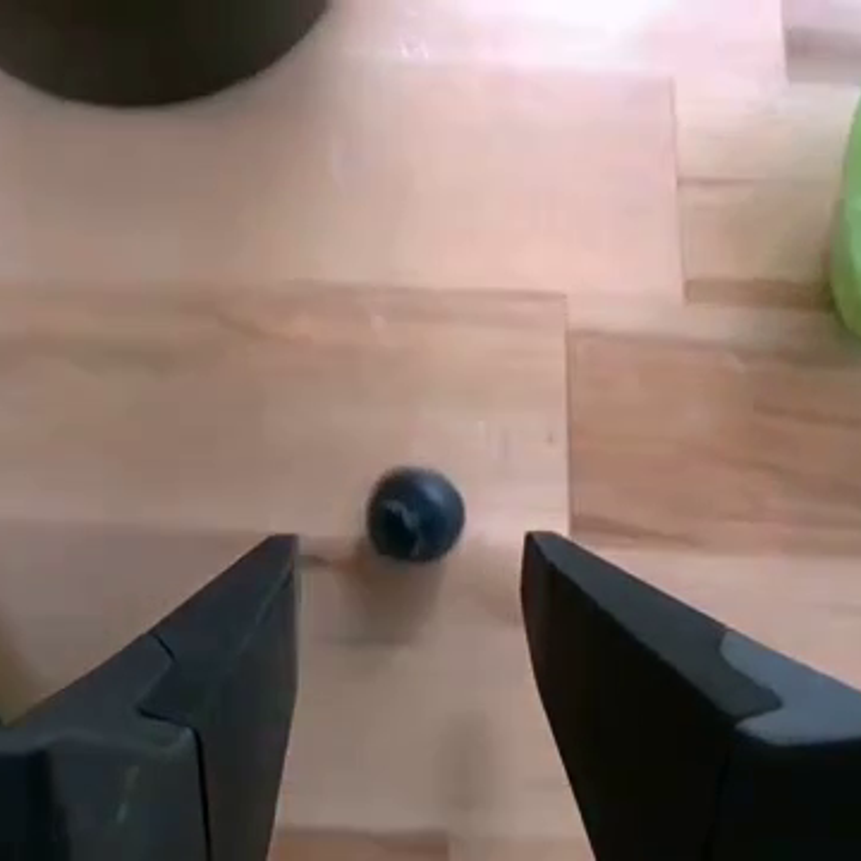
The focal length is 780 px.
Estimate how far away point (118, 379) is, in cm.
13.3
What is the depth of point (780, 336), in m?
0.137
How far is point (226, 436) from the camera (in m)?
0.131
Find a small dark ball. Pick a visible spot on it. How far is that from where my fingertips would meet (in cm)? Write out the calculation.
Where the fingertips would meet: at (421, 564), depth ≈ 10.9 cm
Small dark ball: at (414, 515), depth ≈ 11.7 cm
Ahead = object depth − fingertip depth = 11.7 − 10.9 = 0.8 cm
Right of the fingertips ≈ 0.0 cm
Down from the fingertips ≈ -0.6 cm
Total distance = √(ahead² + right² + down²) = √(0.8² + 0.0² + (-0.6)²) = 1.0 cm
